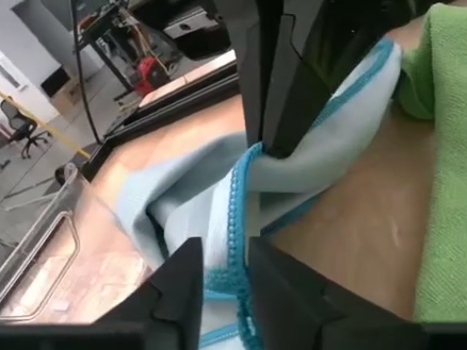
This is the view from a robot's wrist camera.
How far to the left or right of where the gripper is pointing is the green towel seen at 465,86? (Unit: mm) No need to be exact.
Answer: right: 133 millimetres
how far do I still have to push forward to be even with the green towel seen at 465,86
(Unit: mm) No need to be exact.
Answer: 93 millimetres
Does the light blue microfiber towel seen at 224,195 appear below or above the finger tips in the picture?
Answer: above
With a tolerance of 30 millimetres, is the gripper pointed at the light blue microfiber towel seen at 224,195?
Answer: yes
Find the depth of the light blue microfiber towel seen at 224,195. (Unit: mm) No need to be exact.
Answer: 126 millimetres
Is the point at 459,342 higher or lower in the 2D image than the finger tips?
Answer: lower
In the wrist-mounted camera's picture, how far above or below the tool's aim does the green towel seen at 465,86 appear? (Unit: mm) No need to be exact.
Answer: up: 48 millimetres
